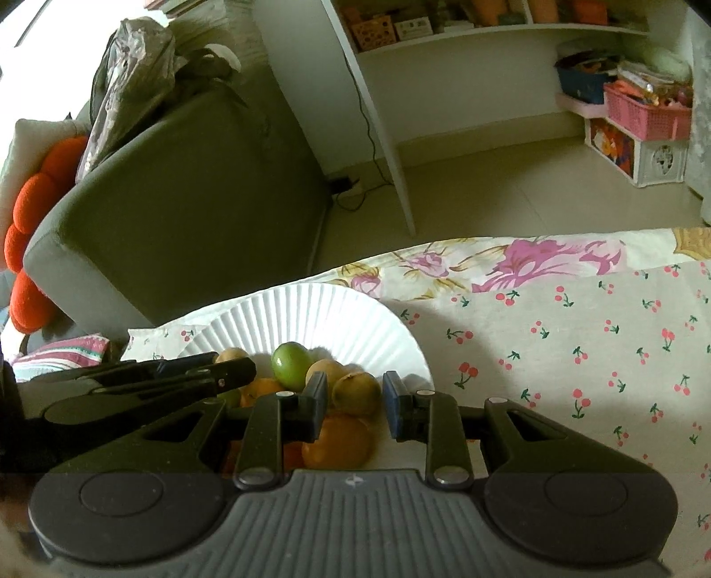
Going by depth from the camera, is point (304, 125) the nearer one relative to point (97, 417)?
no
Going by depth from the camera, is point (295, 122) the nearer one relative to point (97, 314)?
no
Going by depth from the camera, is point (553, 365) the nearer one relative to point (396, 297)?
yes
What is the direct line distance between point (304, 125) and point (396, 297)? Roughly is fine. Don't use digits.
eight hundred eighty-four millimetres
